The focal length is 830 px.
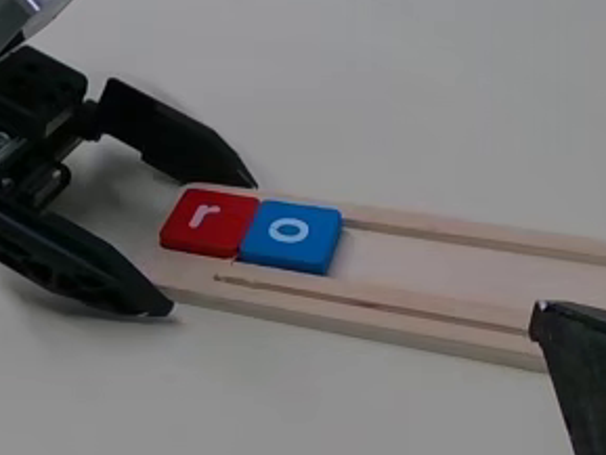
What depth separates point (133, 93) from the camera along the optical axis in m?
0.331

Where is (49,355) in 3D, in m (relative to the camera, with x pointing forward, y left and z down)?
(0.267, 0.085, 0.043)

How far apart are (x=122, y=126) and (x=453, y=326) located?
0.155m

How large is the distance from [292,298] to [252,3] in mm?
246

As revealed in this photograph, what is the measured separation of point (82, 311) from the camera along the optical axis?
283mm

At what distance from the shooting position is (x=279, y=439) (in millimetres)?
240

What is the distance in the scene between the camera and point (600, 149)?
350mm

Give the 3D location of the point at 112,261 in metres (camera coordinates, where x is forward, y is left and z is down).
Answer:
(0.271, 0.064, 0.011)

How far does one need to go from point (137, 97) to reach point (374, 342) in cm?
14.1

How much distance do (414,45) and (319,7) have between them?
0.220 feet

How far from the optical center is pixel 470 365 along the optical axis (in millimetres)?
260

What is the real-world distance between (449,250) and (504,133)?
8.4cm

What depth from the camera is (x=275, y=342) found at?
26.8cm

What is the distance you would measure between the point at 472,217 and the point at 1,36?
179mm

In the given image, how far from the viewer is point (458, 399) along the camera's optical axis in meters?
0.251

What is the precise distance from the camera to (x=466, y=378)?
25.6 centimetres

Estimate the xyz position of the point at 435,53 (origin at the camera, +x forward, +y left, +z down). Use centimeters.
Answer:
(42.1, -6.3, -8.5)

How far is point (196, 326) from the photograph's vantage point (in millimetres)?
275
